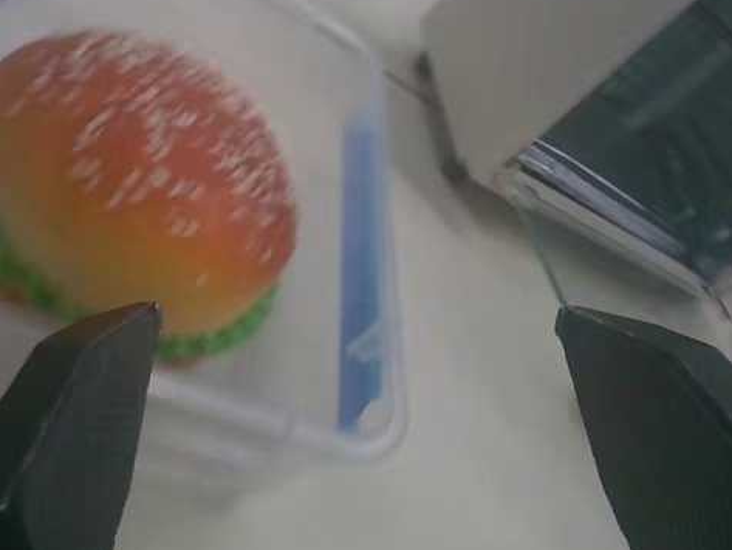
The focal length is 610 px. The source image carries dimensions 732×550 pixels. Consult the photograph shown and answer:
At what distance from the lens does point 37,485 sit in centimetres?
5.7

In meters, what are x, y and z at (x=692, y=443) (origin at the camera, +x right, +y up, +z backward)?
(0.036, -0.019, -0.070)

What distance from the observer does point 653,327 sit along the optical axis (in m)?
0.086

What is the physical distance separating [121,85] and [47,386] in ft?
0.308

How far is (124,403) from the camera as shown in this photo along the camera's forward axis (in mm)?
83

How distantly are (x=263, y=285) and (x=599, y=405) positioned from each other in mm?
90

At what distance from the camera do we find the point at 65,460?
0.063 meters

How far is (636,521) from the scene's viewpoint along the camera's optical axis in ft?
0.268

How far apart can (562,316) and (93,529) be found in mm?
79

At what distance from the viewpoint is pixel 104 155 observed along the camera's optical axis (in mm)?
126

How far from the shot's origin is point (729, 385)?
71mm

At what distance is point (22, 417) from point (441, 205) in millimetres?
270

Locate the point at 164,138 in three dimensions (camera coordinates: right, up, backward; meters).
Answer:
(-0.046, 0.031, -0.136)

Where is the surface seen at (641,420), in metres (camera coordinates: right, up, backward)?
(0.035, -0.019, -0.080)

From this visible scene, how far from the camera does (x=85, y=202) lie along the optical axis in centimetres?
12.3

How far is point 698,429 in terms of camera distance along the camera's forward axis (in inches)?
2.72
